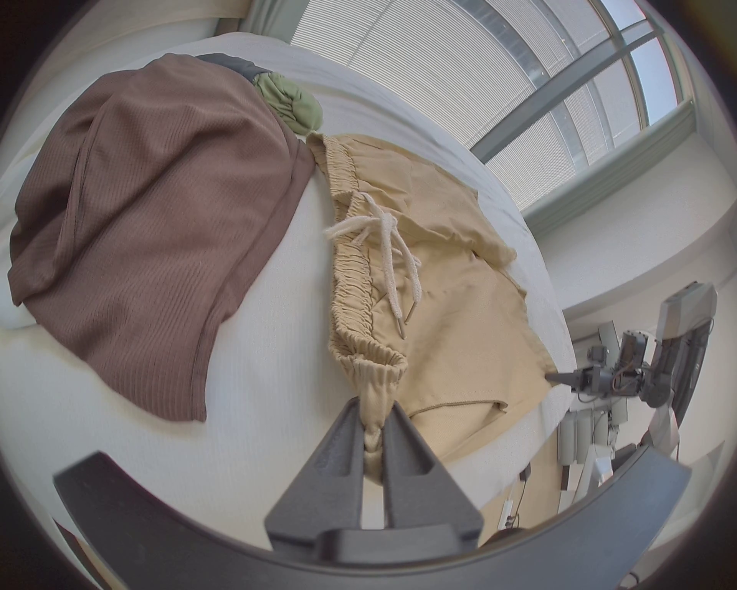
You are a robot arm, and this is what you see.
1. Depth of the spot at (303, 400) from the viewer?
Close to 11.7 centimetres.
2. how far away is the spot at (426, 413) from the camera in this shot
Its depth is about 14.2 centimetres.
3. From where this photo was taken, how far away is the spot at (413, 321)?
About 17.9 centimetres from the camera.
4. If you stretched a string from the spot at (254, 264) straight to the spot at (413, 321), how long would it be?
About 13.9 centimetres.
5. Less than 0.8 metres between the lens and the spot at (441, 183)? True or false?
True
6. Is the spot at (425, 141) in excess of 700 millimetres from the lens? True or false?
False
